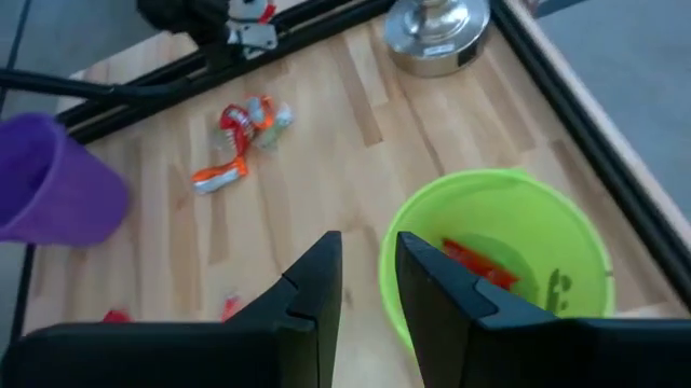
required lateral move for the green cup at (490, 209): right
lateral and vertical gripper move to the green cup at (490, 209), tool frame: 0.116 m right and 0.065 m down
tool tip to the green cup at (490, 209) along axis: 0.182 m
